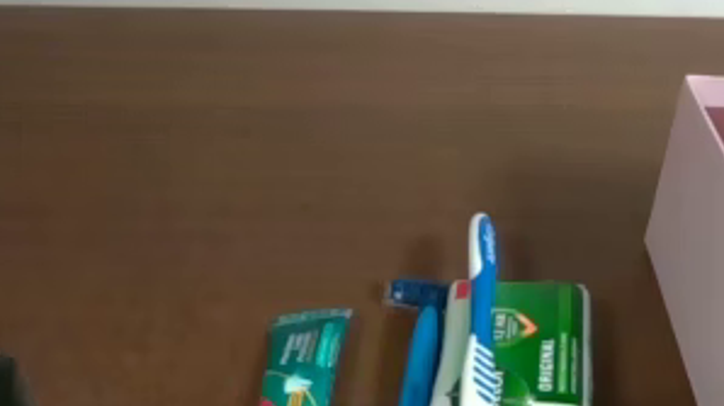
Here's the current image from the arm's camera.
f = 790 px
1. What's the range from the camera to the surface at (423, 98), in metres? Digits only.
0.50
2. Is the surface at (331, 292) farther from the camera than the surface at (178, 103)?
nope
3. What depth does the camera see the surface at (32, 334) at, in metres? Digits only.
0.34
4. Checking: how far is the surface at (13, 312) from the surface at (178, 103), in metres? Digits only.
0.18
